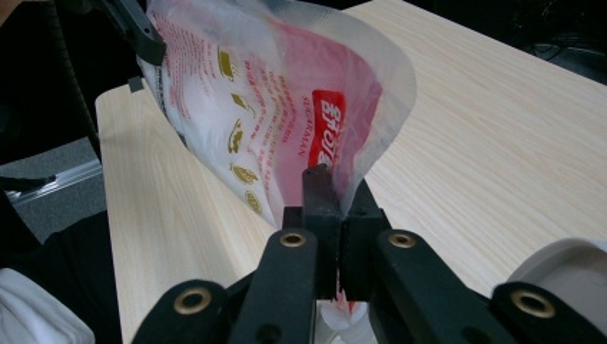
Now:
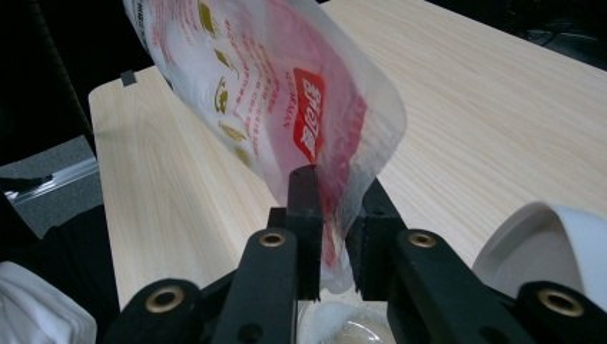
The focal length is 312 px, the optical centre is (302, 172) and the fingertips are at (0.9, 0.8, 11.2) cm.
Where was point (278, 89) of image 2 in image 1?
[295, 119]
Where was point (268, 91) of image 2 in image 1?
[284, 122]
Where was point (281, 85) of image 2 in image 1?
[298, 113]
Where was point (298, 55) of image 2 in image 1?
[318, 77]
